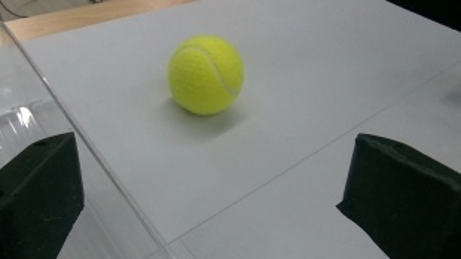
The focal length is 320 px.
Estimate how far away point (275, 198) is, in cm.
24.2
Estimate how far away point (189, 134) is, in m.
0.279
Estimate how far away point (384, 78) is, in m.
0.378
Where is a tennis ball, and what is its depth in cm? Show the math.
Position in the image: (205, 73)
Endpoints: (205, 36), (205, 113)
Size in the image = 113 - 36 = 77 px
True size ≈ 6.3 cm
Distance = focal length × true size / size in the image = 320 × 6.3 / 77 = 26.2 cm
